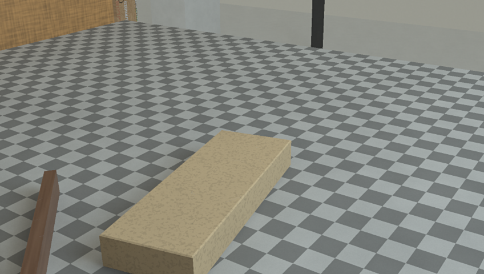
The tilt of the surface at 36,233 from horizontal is 0 deg.
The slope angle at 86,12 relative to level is 90 deg.
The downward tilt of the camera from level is 23 deg.
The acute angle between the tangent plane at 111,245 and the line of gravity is 0 deg.
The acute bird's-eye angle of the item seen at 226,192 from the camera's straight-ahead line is 23 deg.
